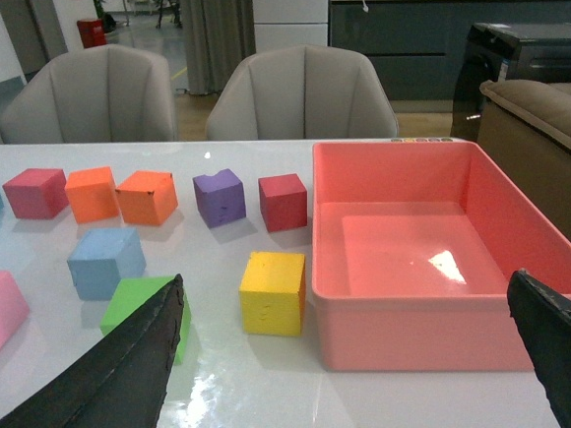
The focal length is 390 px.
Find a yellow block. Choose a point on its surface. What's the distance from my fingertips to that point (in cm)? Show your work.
Where the fingertips would meet: at (328, 284), depth ≈ 10.0 cm
Yellow block: at (273, 292), depth ≈ 37.8 cm
Ahead = object depth - fingertip depth = 37.8 - 10.0 = 27.8 cm
Right of the fingertips ≈ -3.2 cm
Down from the fingertips ≈ 7.0 cm
Distance = sqrt(ahead^2 + right^2 + down^2) = sqrt(27.8^2 + (-3.2)^2 + 7.0^2) = 28.8 cm
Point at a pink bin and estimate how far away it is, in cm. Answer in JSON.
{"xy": [446, 335], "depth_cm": 33.8}
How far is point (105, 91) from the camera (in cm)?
105.5
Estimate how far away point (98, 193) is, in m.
0.589
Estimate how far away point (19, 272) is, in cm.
50.7
